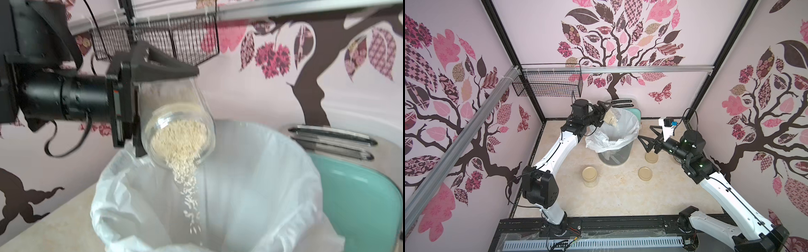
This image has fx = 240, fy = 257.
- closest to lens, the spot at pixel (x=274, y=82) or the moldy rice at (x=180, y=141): the moldy rice at (x=180, y=141)
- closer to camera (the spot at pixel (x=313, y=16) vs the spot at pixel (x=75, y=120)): the spot at pixel (x=75, y=120)
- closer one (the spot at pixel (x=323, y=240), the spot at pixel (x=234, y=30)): the spot at pixel (x=323, y=240)
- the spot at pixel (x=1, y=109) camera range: 22.2 cm
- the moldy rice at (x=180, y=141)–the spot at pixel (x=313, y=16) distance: 41.8 cm
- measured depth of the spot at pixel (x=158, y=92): 26.6 cm
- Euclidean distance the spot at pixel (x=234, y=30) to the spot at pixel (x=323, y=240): 49.7 cm
